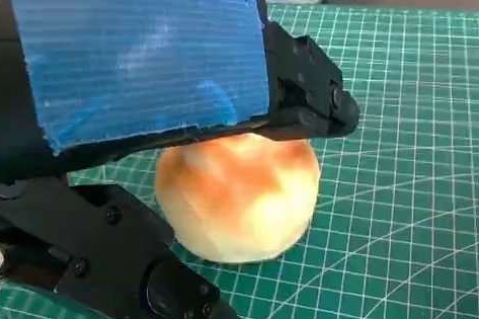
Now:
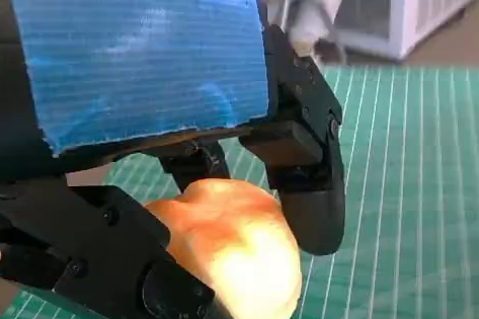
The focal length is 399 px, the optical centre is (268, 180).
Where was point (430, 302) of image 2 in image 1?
[421, 237]
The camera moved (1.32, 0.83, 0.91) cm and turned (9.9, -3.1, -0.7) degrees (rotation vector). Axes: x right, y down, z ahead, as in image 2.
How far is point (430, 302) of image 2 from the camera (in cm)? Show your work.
Same point in image 1: (421, 237)
Lens distortion: small
With the camera's turn undone = (421, 237) rotated by (-9.9, 3.1, 0.7) degrees = (452, 314)
Parallax in x = 452 − 430 = 22 px
Pixels from centre = 452 − 268 = 184 px
Depth = (focal length × move right − pixels from centre × move ahead) ÷ parallax = (399 × 1.32 − 184 × 0.91) ÷ 22 = (526.68 − 167.44) ÷ 22 = 359.24 ÷ 22 = 16.3 cm
